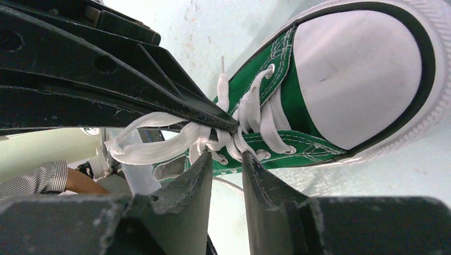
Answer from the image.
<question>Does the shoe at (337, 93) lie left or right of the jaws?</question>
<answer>right</answer>
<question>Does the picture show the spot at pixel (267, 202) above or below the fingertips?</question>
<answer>below</answer>
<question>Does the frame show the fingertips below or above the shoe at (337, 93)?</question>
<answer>below</answer>
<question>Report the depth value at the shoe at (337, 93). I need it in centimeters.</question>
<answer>10.2</answer>
